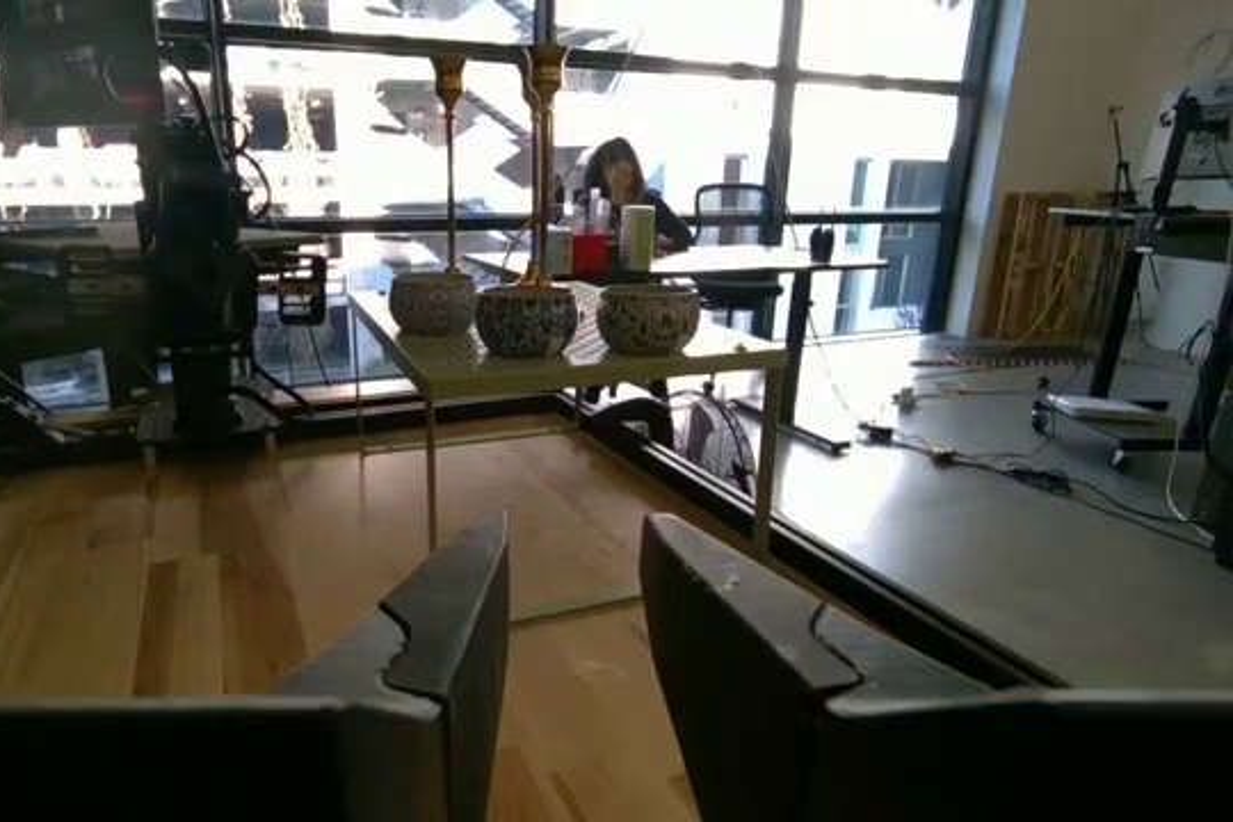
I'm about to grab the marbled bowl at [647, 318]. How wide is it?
Somewhere near 0.040 m.
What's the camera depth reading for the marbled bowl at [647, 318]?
It's about 0.427 m away.
